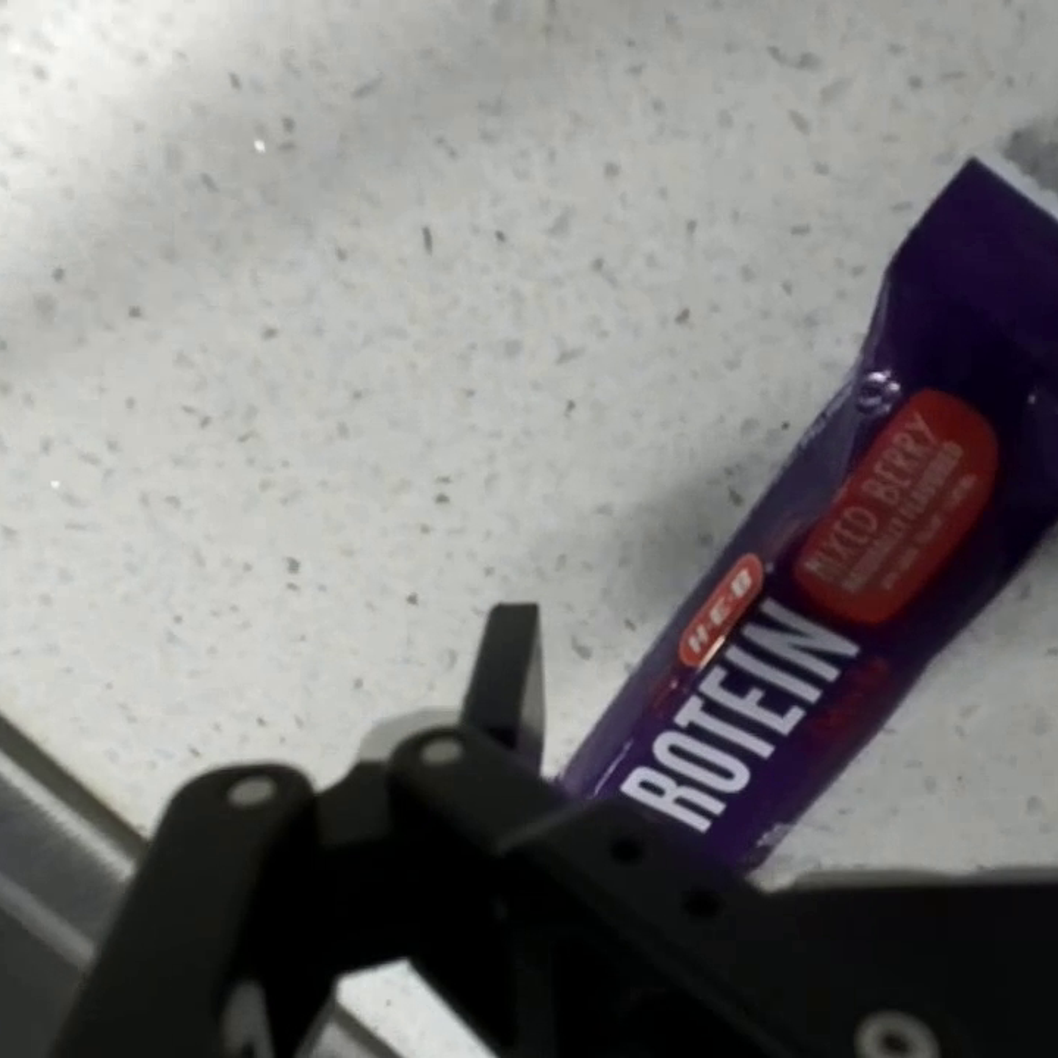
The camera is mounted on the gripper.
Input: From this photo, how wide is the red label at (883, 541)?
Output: 1.9 centimetres
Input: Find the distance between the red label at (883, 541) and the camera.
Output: 15.5 centimetres
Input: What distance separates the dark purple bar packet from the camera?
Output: 14.4 centimetres
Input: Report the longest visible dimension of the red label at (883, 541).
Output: 3.6 centimetres
